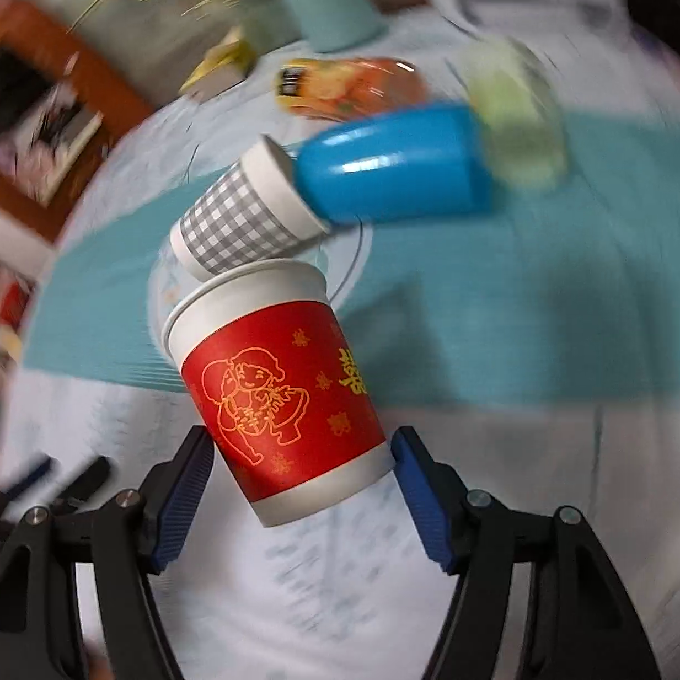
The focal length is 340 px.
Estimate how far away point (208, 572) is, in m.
0.162
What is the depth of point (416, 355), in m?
0.158
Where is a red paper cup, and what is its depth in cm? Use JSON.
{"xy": [256, 342], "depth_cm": 9.7}
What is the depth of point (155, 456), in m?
0.212
